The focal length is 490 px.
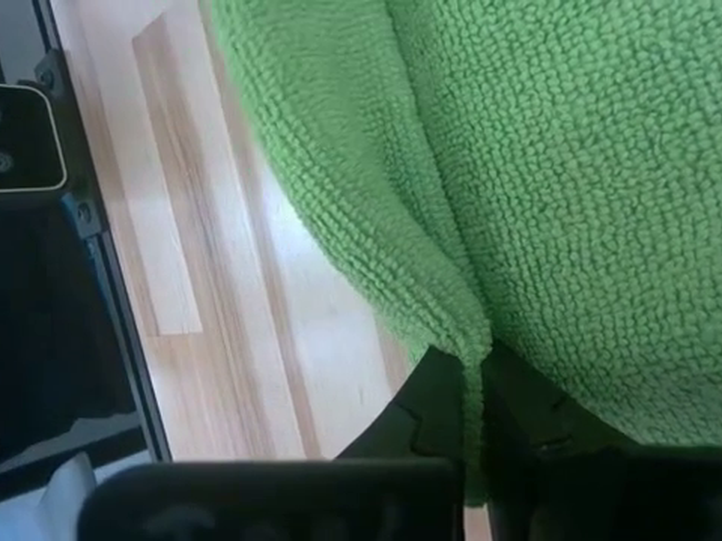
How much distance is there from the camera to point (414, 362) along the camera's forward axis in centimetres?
10.6

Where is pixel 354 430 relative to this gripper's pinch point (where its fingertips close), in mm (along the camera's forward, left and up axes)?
(34, 23, -27)

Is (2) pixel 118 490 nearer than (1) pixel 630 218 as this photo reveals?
Yes

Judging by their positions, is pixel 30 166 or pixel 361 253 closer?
pixel 361 253

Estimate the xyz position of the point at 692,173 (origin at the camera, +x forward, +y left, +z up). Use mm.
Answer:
(78, -57, 17)

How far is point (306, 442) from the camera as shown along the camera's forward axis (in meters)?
0.157

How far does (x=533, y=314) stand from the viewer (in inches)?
3.91

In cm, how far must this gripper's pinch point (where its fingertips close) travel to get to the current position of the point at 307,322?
5.3

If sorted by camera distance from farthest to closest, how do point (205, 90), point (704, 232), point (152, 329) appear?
1. point (152, 329)
2. point (205, 90)
3. point (704, 232)

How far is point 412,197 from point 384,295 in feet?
0.076

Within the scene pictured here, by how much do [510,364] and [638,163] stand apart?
0.043 m

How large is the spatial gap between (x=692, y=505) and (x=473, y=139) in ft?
0.274

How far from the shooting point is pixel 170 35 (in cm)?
15.9

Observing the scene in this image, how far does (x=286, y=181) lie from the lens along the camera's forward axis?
106 mm

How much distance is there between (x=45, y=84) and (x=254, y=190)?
130 millimetres

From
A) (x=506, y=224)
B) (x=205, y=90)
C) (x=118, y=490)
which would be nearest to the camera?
(x=118, y=490)

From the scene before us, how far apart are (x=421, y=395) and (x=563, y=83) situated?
64 mm

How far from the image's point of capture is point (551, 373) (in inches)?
3.92

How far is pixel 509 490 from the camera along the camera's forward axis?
69 mm

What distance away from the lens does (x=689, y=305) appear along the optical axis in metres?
0.081

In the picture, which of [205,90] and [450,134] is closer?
[450,134]

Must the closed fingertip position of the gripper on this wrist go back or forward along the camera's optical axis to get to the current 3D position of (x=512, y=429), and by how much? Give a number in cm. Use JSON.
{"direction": "back", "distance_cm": 4.2}

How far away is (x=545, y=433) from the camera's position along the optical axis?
0.062 meters

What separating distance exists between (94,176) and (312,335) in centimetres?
12.9

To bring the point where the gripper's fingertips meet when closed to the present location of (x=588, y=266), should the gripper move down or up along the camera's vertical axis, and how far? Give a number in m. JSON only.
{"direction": "up", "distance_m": 0.020}

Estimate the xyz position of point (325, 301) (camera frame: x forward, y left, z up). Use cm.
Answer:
(13.9, 1.0, -0.9)

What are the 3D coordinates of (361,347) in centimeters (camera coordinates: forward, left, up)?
(13.4, -0.1, -2.1)
